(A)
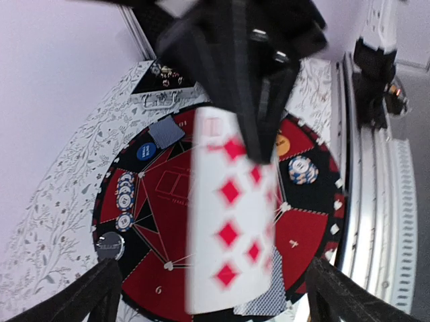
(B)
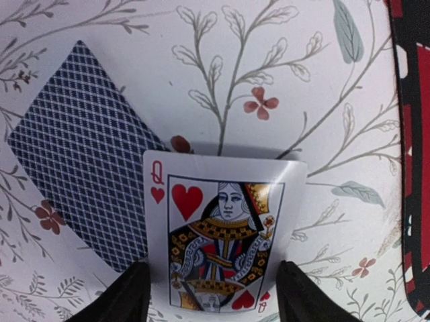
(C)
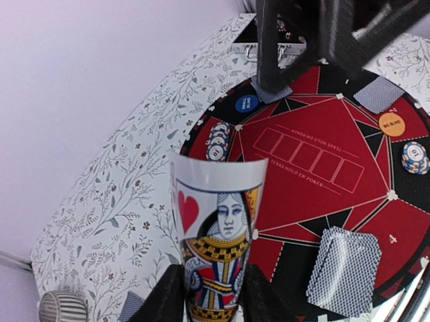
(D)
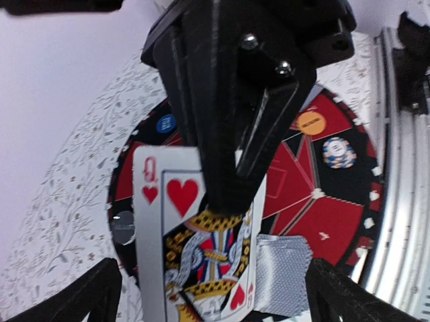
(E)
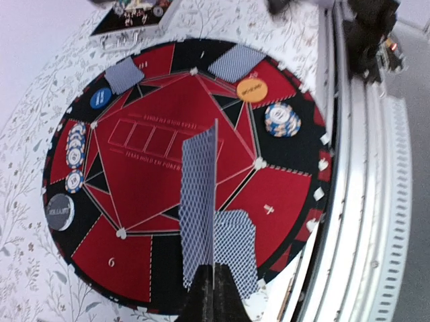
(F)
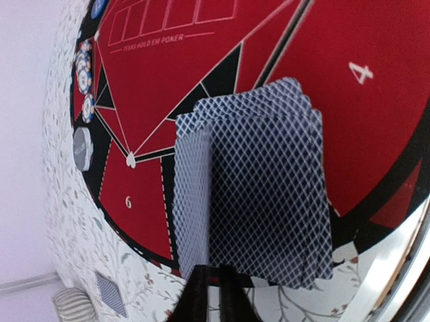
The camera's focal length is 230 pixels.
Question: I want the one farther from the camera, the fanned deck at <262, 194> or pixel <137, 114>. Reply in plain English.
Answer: Measured from the camera, the farther of the fanned deck at <262, 194> and pixel <137, 114> is pixel <137, 114>.

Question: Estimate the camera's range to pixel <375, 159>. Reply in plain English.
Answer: The depth at pixel <375, 159> is 9.0 cm.

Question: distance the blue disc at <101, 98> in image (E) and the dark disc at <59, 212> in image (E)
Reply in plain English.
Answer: The dark disc at <59, 212> in image (E) lies at a distance from the blue disc at <101, 98> in image (E) of about 22.0 cm.

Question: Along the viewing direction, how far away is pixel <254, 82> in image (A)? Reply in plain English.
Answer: From where the picture was taken, pixel <254, 82> in image (A) is about 10.2 cm away.

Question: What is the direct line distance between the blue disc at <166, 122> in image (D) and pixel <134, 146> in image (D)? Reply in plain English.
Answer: As the crow flies, the blue disc at <166, 122> in image (D) to pixel <134, 146> in image (D) is 8.1 cm.

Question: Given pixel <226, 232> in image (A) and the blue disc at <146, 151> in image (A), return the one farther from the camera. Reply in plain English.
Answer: Comparing the blue disc at <146, 151> in image (A) and pixel <226, 232> in image (A), the more distant object is the blue disc at <146, 151> in image (A).

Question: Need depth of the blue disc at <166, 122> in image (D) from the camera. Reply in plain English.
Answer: The range from the camera to the blue disc at <166, 122> in image (D) is 45.6 cm.

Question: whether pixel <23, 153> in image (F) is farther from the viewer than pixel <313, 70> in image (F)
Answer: yes

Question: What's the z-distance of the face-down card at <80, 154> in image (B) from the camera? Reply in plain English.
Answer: Seen from the camera, the face-down card at <80, 154> in image (B) lies at a depth of 8.4 cm.

